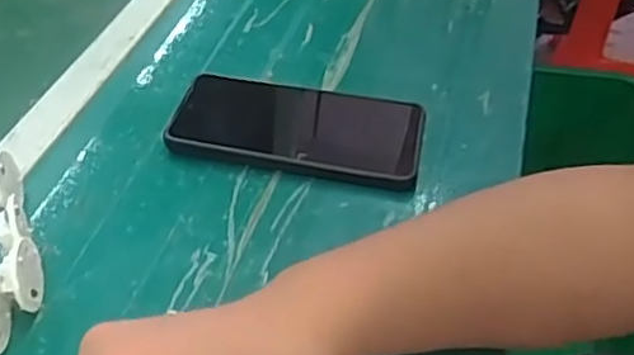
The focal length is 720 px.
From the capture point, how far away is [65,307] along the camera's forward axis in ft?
1.268

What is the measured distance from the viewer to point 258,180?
0.461m

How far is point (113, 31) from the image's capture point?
1.925ft

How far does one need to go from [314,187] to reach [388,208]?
47mm

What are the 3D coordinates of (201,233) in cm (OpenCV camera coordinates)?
(-7.0, 3.3, 42.8)

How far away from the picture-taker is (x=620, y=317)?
0.373 m

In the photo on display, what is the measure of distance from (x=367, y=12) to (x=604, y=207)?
29.7 centimetres

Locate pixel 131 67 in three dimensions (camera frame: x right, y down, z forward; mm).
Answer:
(-146, -86, 546)

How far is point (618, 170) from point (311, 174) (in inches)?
6.69

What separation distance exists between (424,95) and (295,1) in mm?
156

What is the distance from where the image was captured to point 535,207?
0.365m

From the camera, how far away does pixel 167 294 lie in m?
0.397

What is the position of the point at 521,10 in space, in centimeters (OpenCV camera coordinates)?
(16.5, -13.9, 61.1)

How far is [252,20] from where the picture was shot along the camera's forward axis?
0.597 metres

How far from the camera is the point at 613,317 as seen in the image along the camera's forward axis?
14.66 inches

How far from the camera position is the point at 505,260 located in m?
0.336
